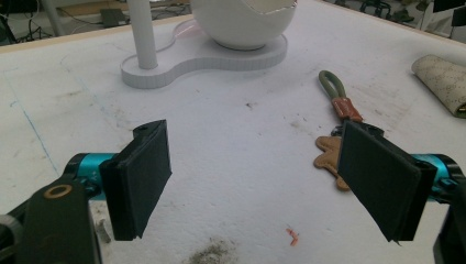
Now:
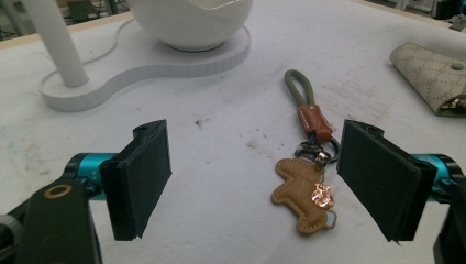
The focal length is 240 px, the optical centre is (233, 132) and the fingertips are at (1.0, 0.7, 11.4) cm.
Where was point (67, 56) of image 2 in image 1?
[147, 43]
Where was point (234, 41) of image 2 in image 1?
[273, 45]
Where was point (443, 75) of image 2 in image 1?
[461, 82]
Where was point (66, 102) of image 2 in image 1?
[142, 80]
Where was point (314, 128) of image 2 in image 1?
[347, 115]
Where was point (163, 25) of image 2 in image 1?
[221, 25]
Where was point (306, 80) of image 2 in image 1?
[337, 80]
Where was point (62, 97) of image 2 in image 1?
[140, 75]
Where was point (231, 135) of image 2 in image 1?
[276, 116]
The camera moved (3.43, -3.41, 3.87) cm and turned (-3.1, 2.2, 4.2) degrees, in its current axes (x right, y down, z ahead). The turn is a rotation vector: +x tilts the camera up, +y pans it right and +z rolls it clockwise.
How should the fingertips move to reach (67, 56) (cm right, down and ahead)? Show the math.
In image 1: (147, 43)
Lens distortion: small
With the camera's turn undone = (147, 43) rotated by (3.1, -2.2, -4.2) degrees = (127, 34)
Disparity in x = 127 - 67 = 60 px
Pixels from centre = 127 - 233 = -106 px
Depth = (focal length × move right - pixels from centre × move ahead) / disparity = (240 × 3.43 - (-106) × 3.87) / 60 = (823.2 - (-410.22)) / 60 = 1233.42 / 60 = 20.6 cm
Right of the camera ≈ -14.5 cm
Down from the camera ≈ -6.5 cm
Offset = (right, down, depth) - fingertips = (-14.5, -6.5, 20.6) - (1.0, 0.7, 11.4) = (-15.5, -7.2, 9.2) cm
Would the fingertips close on that exact spot? no
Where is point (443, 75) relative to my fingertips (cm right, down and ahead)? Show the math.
In image 1: (461, 82)
Lens distortion: small
With the camera's turn undone = (461, 82) rotated by (3.1, -2.2, -4.2) degrees = (443, 54)
Disparity in y = 54 - 75 = -21 px
Pixels from centre = 54 - 132 = -78 px
Depth = (focal length × move down - pixels from centre × move ahead) / disparity = (240 × (-3.41) - (-78) × 3.87) / (-21) = (-818.4 - (-301.86)) / (-21) = -516.54 / (-21) = 24.6 cm
Right of the camera ≈ 21.9 cm
Down from the camera ≈ -5.9 cm
Offset = (right, down, depth) - fingertips = (21.9, -5.9, 24.6) - (1.0, 0.7, 11.4) = (20.9, -6.6, 13.2) cm
Would the fingertips close on that exact spot? no
